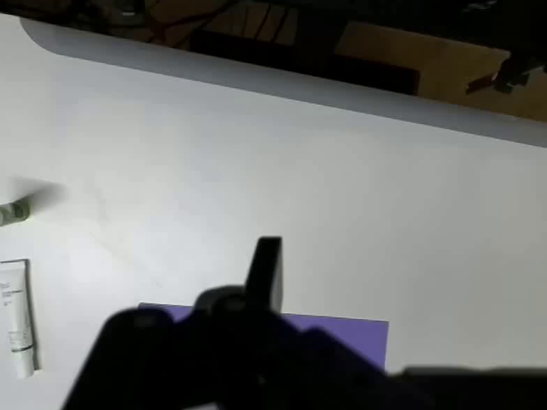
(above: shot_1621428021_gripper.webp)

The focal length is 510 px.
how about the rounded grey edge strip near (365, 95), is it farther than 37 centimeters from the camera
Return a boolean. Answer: True
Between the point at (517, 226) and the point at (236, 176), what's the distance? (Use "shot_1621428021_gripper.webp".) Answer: Roughly 37.9 centimeters
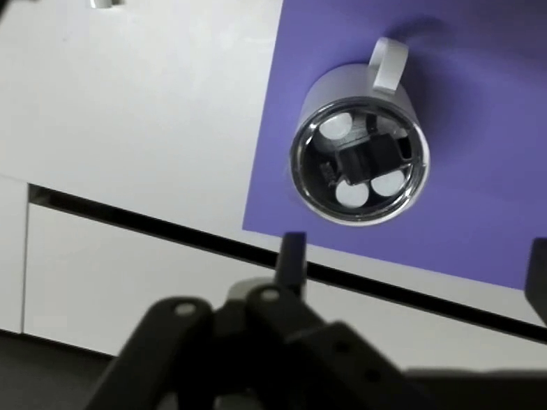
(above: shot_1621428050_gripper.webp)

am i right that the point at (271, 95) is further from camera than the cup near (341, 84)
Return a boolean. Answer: True
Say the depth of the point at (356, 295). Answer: Roughly 47.4 centimeters
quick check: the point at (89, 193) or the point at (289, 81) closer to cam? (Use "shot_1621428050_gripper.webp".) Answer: The point at (289, 81)
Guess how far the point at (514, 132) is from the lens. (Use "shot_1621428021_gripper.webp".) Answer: Roughly 64.9 centimeters
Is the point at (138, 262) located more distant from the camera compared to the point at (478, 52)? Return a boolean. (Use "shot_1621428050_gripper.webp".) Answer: True
